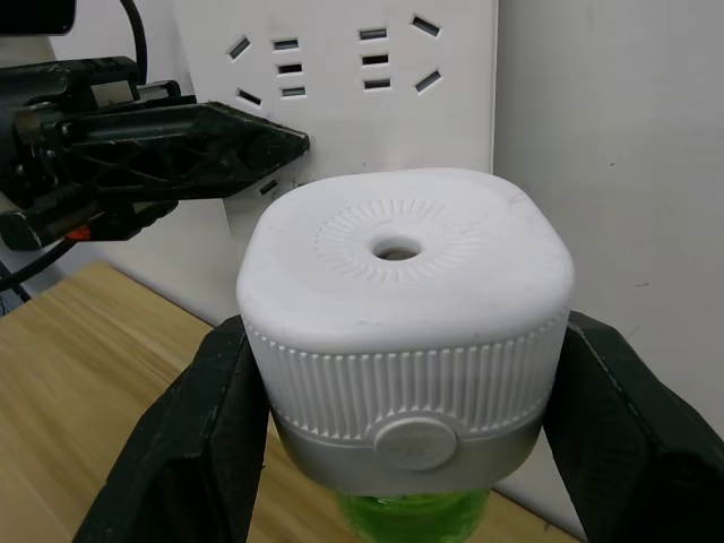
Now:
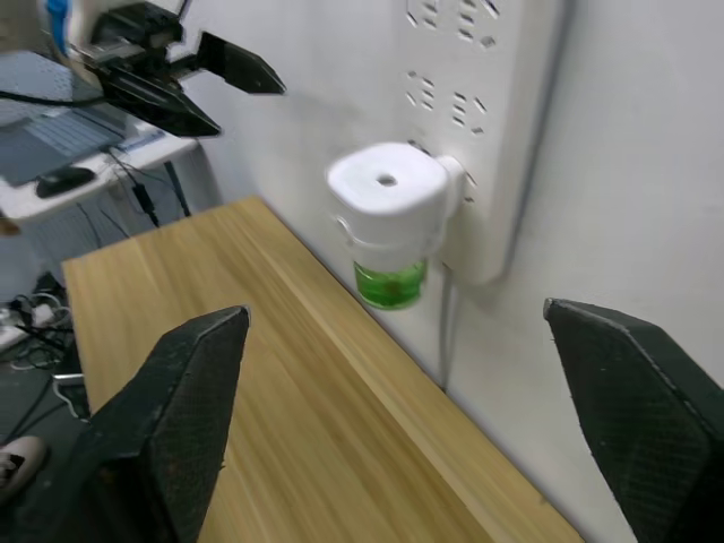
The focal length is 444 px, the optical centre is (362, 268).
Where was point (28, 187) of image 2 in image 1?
out of view
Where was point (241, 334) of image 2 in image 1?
on the gripper
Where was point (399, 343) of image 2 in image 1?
hidden
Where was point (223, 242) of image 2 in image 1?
[67, 330]
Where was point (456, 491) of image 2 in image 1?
out of view
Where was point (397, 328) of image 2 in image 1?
hidden
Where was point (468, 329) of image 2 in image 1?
hidden
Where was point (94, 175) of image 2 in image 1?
out of view
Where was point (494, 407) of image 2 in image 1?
hidden
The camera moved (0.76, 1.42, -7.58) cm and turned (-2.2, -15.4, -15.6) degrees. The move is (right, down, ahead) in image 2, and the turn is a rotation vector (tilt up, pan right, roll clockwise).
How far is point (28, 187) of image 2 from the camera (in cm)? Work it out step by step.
Same point in image 1: out of view, so can't triangulate
Depth ≈ 91.3 cm
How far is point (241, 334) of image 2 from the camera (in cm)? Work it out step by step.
Same point in image 1: it moves with the camera, so can't triangulate
Depth ≈ 10.2 cm
